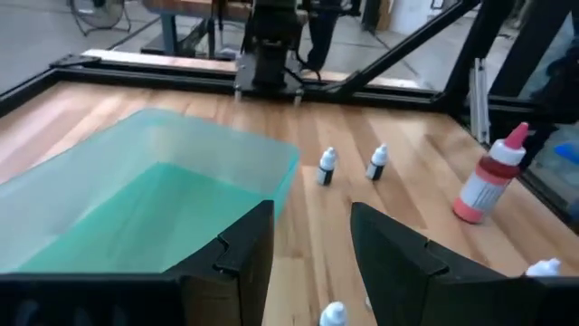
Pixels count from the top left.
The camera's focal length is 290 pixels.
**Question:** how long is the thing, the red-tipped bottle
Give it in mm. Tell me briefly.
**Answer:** Roughly 121 millimeters at its longest.

